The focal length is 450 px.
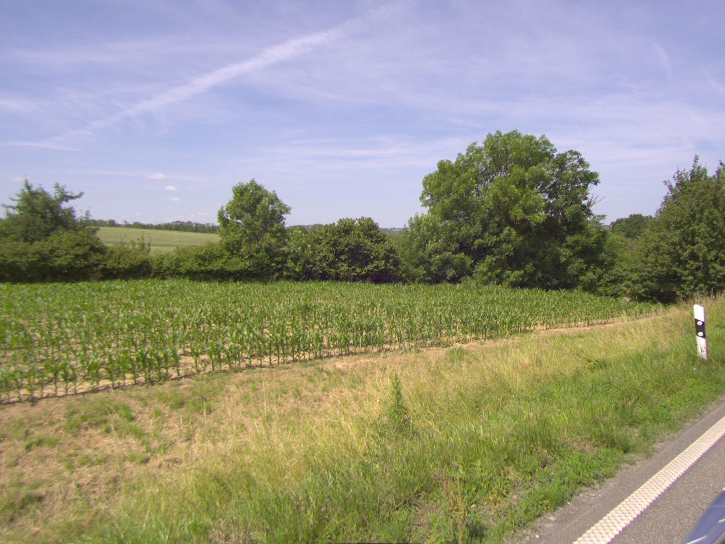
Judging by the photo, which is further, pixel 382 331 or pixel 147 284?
pixel 147 284

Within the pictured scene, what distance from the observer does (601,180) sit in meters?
35.2

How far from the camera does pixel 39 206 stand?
985 inches

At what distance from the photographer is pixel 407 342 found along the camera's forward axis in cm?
1256

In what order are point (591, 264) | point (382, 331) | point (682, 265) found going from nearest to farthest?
point (382, 331) → point (682, 265) → point (591, 264)

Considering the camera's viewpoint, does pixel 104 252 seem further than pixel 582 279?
No

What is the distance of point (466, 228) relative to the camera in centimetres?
3151

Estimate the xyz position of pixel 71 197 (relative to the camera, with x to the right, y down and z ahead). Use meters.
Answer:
(-17.00, -4.21, 26.84)

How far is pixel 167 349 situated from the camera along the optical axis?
939cm

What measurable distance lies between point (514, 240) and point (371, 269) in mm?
10247

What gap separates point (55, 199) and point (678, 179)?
3934 cm

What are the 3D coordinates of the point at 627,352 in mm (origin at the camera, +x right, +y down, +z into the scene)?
(5027, 1473, 8393)

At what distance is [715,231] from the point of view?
24379 millimetres

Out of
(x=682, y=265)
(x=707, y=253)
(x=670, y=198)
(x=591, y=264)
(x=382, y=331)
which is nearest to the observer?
(x=382, y=331)

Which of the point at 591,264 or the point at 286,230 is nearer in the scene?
the point at 286,230

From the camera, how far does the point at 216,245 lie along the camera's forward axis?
26812mm

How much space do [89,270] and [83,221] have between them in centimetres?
427

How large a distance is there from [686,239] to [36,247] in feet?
115

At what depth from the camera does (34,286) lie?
68.2 feet

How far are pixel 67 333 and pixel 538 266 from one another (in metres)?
30.2

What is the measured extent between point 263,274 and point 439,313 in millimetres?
15680

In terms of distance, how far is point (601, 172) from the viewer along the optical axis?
116 ft

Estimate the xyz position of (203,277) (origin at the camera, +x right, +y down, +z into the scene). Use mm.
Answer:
(-9234, 319, 26529)
